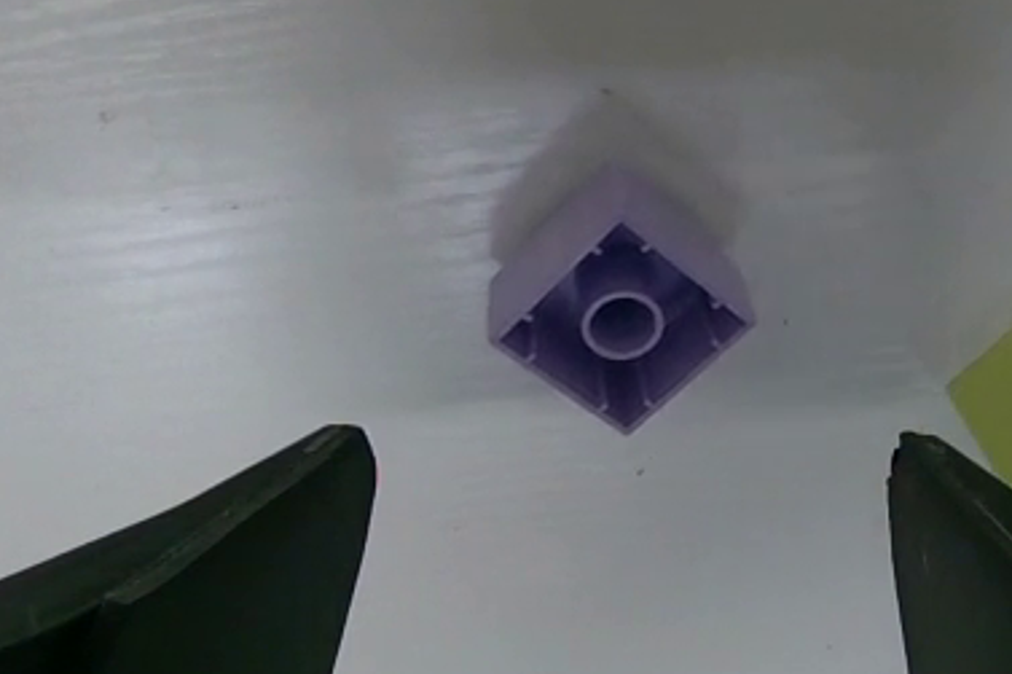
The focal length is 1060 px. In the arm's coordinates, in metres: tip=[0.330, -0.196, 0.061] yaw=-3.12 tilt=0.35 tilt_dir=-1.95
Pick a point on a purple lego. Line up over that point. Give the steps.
Purple lego: pixel (621, 299)
Where the gripper would land: (594, 346)
Error right in the image ≈ 0.005 m
Error up in the image ≈ 0.005 m
Image right, in the arm's axes = (cos(yaw), sin(yaw)) = (cos(-3.12), sin(-3.12)) = (-1.000, -0.022)
Image up, in the arm's axes = (-sin(yaw), cos(yaw)) = (0.022, -1.000)
Move = error right × image right + error up × image up = 0.005 × (-1.000, -0.022) + 0.005 × (0.022, -1.000) = (-0.005, -0.005) m
Goal = tip + move = (0.330, -0.196) + (-0.005, -0.005) = (0.325, -0.201) m
Distance to move = √((-0.005)² + (-0.005)²) = 0.007 m
Already lined up (within 0.02 m)? 0.007 < 0.02, so yes
